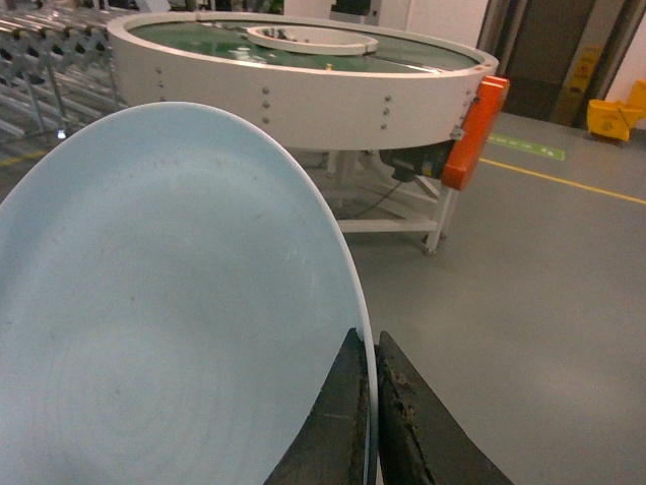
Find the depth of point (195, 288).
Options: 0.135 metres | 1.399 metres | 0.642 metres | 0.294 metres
0.135 metres
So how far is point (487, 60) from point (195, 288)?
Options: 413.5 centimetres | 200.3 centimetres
200.3 centimetres
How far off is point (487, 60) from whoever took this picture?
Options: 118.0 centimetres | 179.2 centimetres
179.2 centimetres
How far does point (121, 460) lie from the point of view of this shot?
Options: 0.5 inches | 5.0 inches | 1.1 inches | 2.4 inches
5.0 inches
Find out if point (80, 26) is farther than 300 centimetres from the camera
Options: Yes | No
No
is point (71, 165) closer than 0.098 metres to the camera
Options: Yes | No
No
